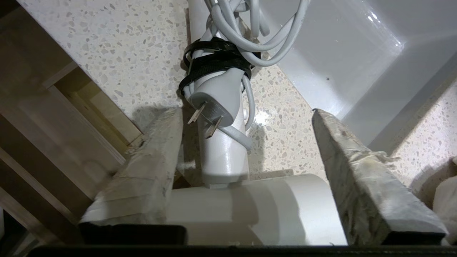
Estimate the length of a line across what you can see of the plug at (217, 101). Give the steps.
Real span ≈ 3.3 cm
Edge pixels: (190, 98), (239, 104)
Span in the image = √((239 - 190)² + (104 - 98)²) = 49 px
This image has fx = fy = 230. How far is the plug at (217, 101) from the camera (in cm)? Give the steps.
Distance from the camera = focal length × real span / span in the image = 230 × 3.3 / 49 = 15.5 cm
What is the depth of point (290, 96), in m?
0.225
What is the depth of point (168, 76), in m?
0.199
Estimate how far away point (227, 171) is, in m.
0.167
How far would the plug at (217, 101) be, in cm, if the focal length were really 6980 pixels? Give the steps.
Distance from the camera = focal length × real span / span in the image = 6980 × 3.3 / 49 = 470.1 cm
